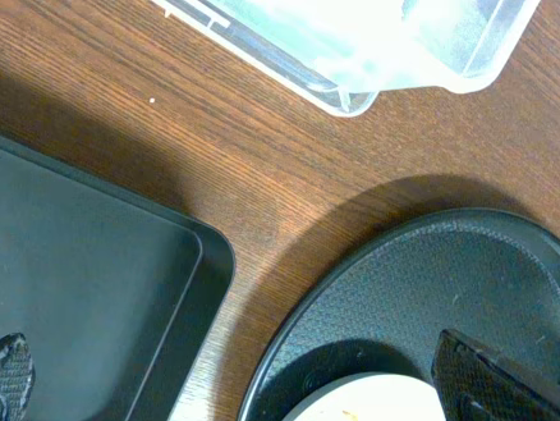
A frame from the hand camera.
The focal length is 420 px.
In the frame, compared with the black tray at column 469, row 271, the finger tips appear lower.
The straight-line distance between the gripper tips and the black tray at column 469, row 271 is 31 centimetres.
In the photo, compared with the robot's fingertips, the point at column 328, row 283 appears higher.
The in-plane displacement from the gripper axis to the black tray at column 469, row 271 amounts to 19 centimetres right and 12 centimetres down.
